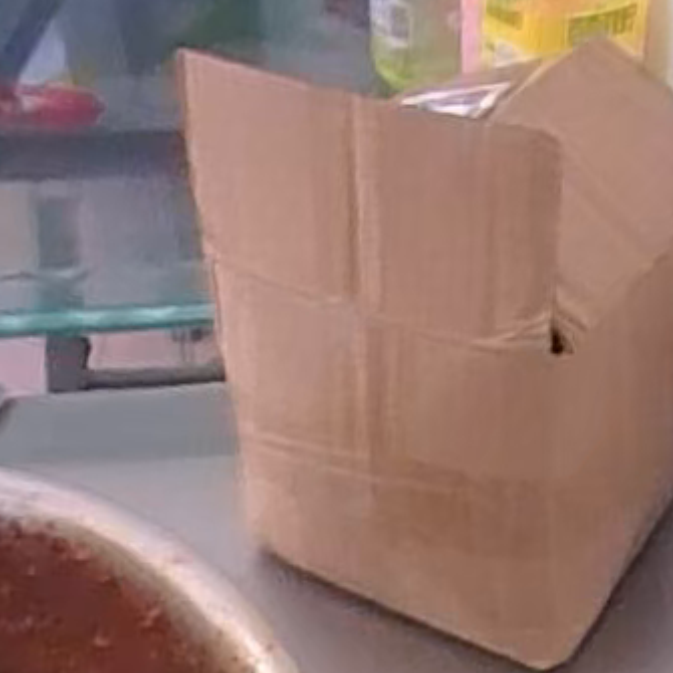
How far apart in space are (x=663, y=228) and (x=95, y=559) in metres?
0.272

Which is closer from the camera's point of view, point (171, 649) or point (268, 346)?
point (171, 649)

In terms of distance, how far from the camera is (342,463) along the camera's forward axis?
0.579 metres

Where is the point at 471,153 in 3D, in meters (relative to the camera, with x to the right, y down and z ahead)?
(0.047, -0.063, 0.455)

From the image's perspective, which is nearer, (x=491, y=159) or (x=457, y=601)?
(x=491, y=159)

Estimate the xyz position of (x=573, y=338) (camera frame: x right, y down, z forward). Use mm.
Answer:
(90, 1, 500)

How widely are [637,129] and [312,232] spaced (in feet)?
0.531

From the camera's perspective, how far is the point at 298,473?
60.4 cm

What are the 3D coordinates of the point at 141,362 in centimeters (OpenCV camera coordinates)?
(-14.5, 1.9, 100.7)

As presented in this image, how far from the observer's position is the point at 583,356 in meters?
0.508

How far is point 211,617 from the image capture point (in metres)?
0.423

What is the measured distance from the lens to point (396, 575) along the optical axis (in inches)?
24.02

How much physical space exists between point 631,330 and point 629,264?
0.029m

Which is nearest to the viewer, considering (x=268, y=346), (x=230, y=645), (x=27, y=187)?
(x=230, y=645)

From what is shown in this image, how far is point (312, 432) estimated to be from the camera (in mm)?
584

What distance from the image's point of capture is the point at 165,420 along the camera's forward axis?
79.7 cm

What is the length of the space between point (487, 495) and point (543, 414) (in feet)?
0.174

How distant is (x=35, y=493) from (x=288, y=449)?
152 millimetres

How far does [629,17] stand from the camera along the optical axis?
78.0cm

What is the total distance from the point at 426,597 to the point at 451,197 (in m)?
0.217

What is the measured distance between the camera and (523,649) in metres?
0.593

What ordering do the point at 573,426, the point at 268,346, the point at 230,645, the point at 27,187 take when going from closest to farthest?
the point at 230,645 → the point at 573,426 → the point at 268,346 → the point at 27,187

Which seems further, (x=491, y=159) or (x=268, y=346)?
(x=268, y=346)
